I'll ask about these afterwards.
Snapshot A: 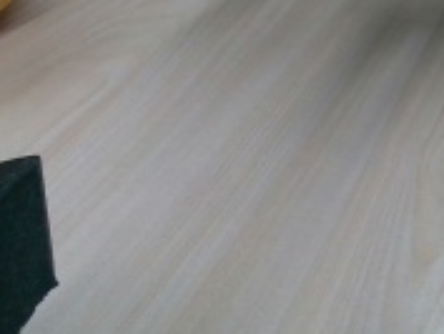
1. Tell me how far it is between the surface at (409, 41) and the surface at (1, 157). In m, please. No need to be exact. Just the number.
0.22
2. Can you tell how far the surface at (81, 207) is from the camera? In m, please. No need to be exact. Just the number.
0.21
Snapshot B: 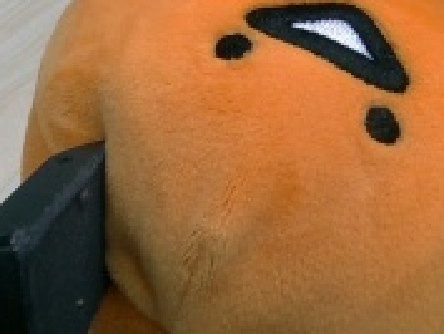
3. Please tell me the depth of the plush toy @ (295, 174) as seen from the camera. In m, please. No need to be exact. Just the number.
0.08
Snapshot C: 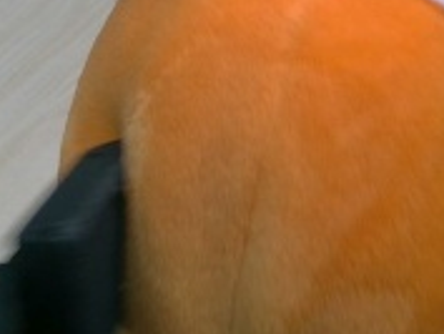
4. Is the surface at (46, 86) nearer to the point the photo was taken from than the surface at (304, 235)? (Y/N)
N
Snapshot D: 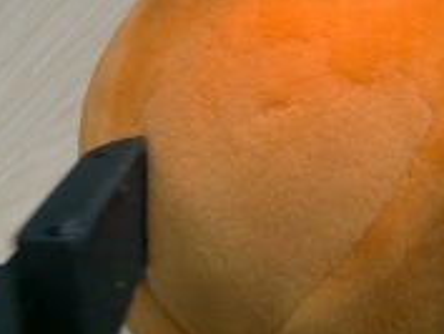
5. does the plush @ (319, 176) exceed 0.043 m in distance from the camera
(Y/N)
Y
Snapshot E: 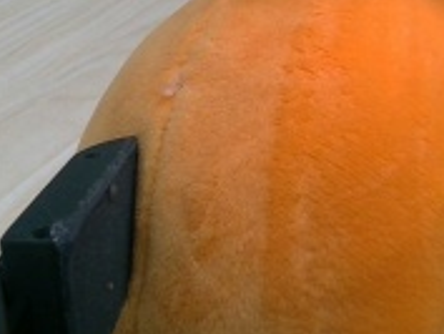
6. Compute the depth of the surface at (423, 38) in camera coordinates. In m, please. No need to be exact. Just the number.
0.08
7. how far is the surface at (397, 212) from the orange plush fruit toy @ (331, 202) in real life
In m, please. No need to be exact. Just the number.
0.01
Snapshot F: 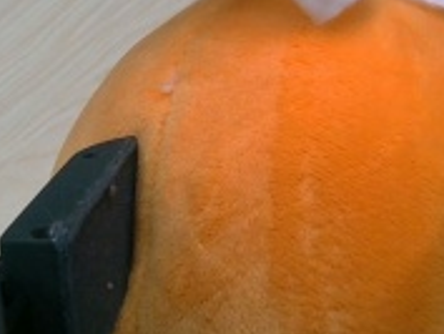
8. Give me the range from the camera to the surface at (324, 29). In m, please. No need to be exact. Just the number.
0.09
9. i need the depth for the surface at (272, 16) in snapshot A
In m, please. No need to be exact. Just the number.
0.31
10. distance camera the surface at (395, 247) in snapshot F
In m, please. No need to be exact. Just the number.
0.08
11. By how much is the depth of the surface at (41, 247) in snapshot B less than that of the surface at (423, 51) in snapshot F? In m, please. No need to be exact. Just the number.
0.02
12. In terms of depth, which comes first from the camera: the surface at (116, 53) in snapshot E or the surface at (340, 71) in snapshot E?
surface at (340, 71) in snapshot E
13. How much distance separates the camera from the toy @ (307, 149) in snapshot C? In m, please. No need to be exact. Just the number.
0.07
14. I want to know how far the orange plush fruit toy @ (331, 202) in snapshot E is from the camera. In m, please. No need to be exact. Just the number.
0.08
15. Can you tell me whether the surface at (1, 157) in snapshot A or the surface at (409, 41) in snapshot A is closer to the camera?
surface at (1, 157) in snapshot A
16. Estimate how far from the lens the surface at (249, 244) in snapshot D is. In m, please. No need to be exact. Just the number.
0.08
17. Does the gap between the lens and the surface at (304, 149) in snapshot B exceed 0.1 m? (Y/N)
N
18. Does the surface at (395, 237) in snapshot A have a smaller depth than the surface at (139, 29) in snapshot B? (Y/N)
N
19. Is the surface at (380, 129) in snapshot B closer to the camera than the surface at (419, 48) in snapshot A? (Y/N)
Y
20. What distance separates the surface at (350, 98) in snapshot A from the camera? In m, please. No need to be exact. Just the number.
0.27
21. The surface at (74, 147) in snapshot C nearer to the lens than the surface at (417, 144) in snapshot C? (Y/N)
N
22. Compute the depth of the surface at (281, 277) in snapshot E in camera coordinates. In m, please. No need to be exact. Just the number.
0.08
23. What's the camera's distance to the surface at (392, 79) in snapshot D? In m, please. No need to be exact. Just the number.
0.08
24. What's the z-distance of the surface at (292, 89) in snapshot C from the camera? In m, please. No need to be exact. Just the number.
0.08
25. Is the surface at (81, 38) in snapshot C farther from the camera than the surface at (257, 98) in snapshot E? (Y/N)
Y
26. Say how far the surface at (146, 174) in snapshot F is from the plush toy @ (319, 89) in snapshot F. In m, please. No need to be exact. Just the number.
0.03
